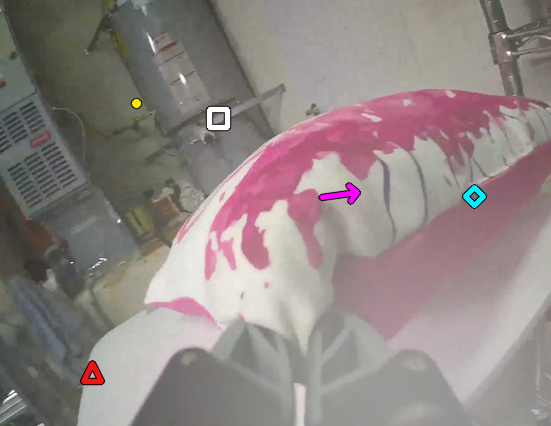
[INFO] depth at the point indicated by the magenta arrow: 0.11 m
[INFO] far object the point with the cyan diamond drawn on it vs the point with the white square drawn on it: the point with the white square drawn on it
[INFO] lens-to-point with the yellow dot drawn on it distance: 2.05 m
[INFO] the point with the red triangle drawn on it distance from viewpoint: 0.43 m
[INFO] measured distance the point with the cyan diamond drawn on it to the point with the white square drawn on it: 1.73 m
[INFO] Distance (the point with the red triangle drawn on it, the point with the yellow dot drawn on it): 2.02 m
